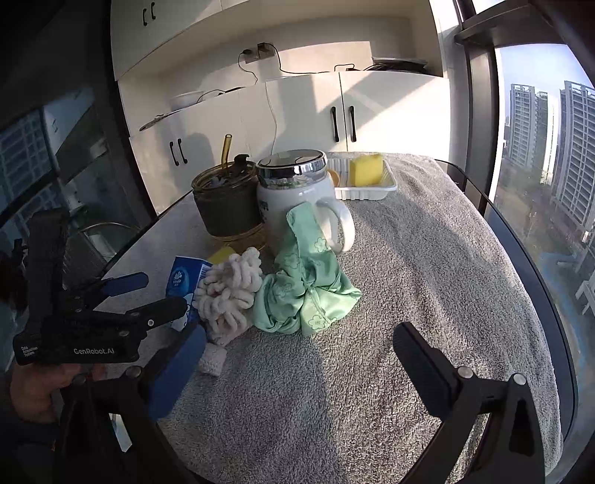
What distance separates the spot at (x=378, y=211) from the spot at (x=103, y=283)? I need it in millimetres. No need to be exact. Leave out the unit. Answer: 393
Depth to the spot at (x=380, y=208), please. I need it in millimetres. No need to be exact. Leave out the unit. Answer: 352
If you measured from the camera, would the spot at (x=290, y=132) or the spot at (x=239, y=284) be closer? Answer: spot at (x=239, y=284)
Nearer to camera: the spot at (x=378, y=211), or the spot at (x=103, y=283)? Answer: spot at (x=103, y=283)
Which sits closer to the camera, the spot at (x=241, y=219) or the spot at (x=373, y=418), in this frame? Answer: spot at (x=373, y=418)
